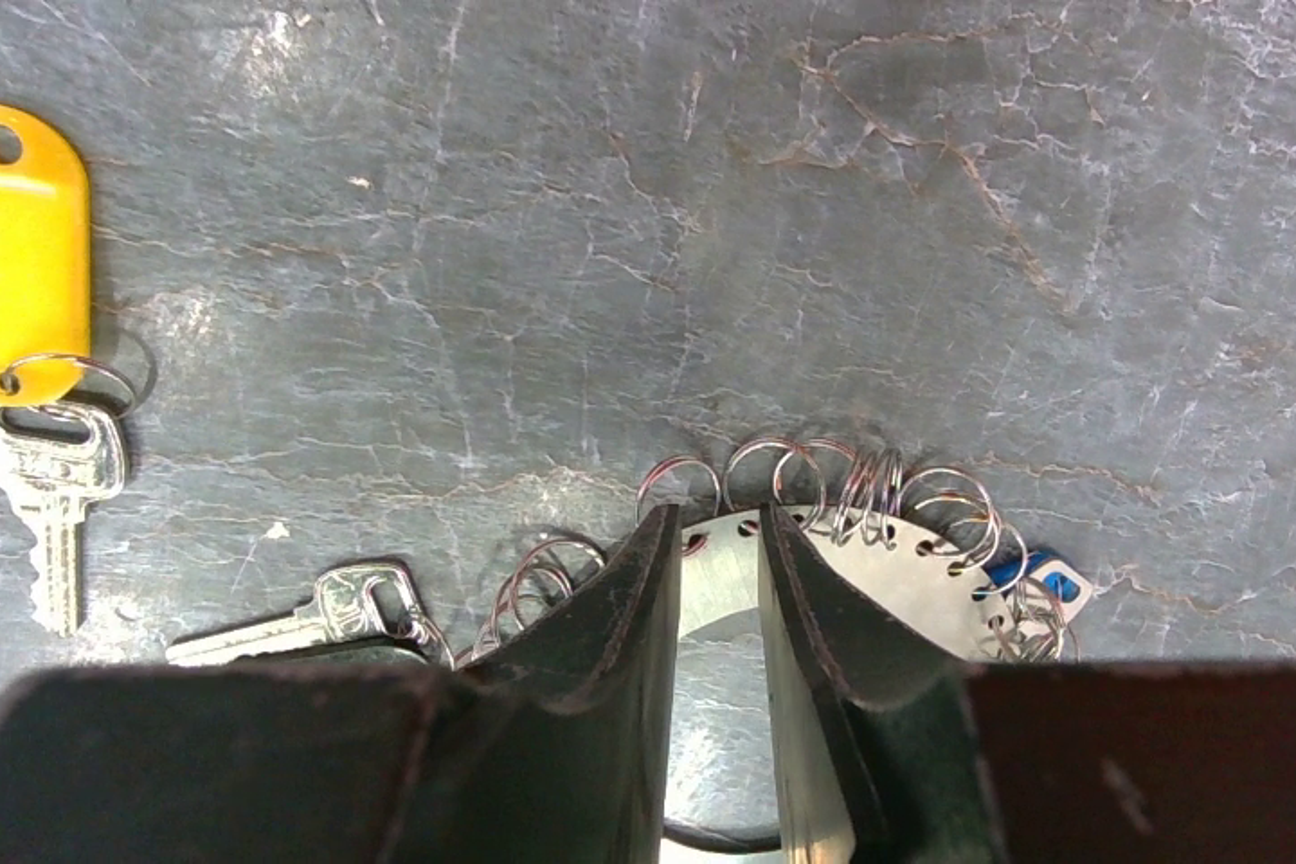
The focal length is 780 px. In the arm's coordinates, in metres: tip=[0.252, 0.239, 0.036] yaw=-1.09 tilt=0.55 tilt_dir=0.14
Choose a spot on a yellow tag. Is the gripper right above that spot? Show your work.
Yellow tag: pixel (29, 198)
Where the gripper would land: (696, 472)
Gap right in the image ≈ -0.109 m
Gap up in the image ≈ 0.061 m
Image right, in the arm's axes = (cos(yaw), sin(yaw)) = (cos(-1.09), sin(-1.09)) = (0.462, -0.887)
Image up, in the arm's axes = (-sin(yaw), cos(yaw)) = (0.887, 0.462)
Move = gap right × image right + gap up × image up = -0.109 × (0.462, -0.887) + 0.061 × (0.887, 0.462) = (0.004, 0.125) m
Goal = tip + move = (0.252, 0.239) + (0.004, 0.125) = (0.256, 0.364) m
Length of the move = √(0.004² + 0.125²) = 0.125 m
Lined up (within 0.02 m)? 0.125 ≥ 0.02, so no
